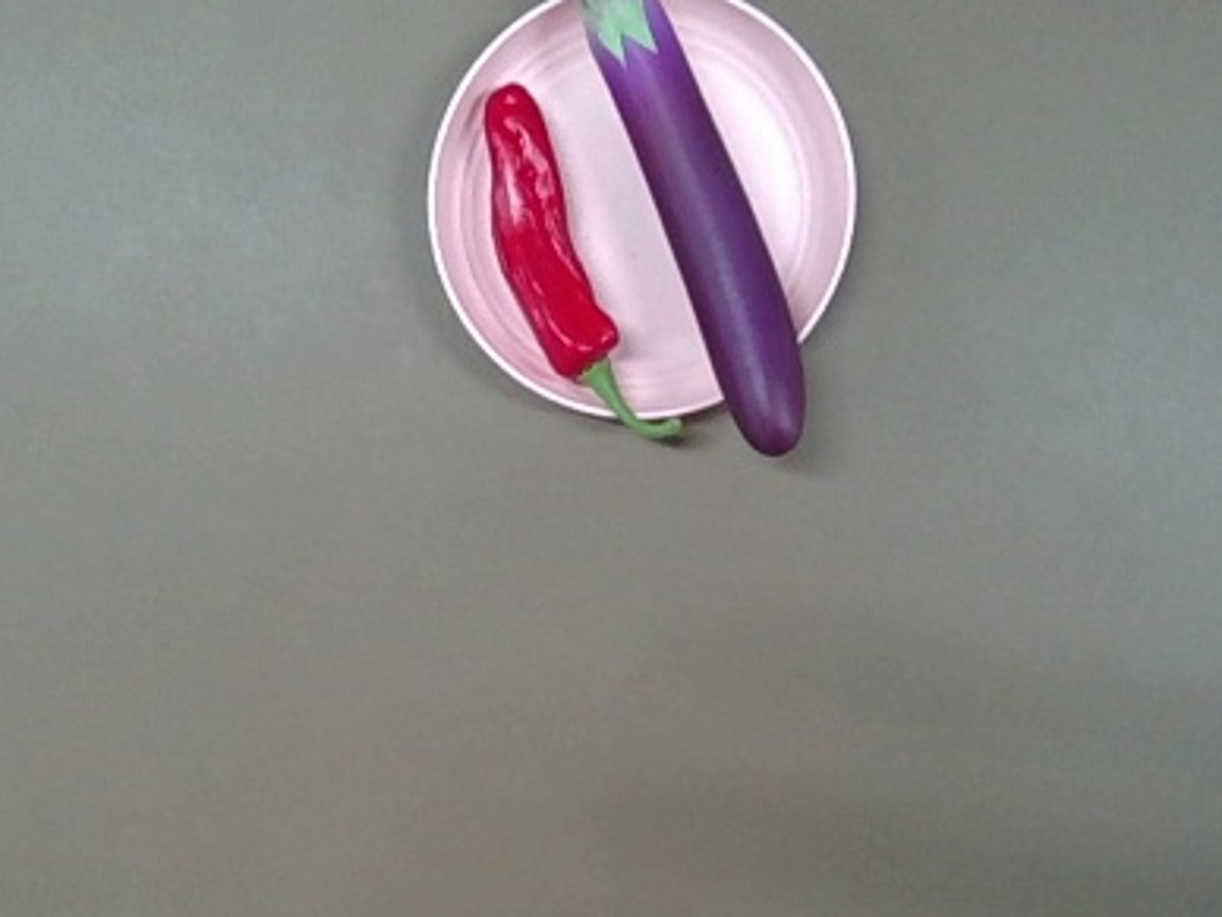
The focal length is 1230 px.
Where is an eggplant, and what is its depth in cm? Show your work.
Pixel: (675, 137)
Endpoints: (651, 191), (731, 160)
Size in pixels = √((731 − 651)² + (191 − 160)²) = 86 px
Real size ≈ 3.6 cm
Depth = focal length × real size ÷ size in pixels = 1230 × 3.6 ÷ 86 = 51.5 cm
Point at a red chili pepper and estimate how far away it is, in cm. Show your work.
Pixel: (577, 332)
Endpoints: (485, 108), (627, 427)
Size in pixels = √((627 − 485)² + (427 − 108)²) = 349 px
Real size ≈ 16.1 cm
Depth = focal length × real size ÷ size in pixels = 1230 × 16.1 ÷ 349 = 56.7 cm
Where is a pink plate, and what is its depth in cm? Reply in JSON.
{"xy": [773, 105], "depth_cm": 57.3}
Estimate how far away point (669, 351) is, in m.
0.597
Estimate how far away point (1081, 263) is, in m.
0.591
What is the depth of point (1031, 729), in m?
0.627
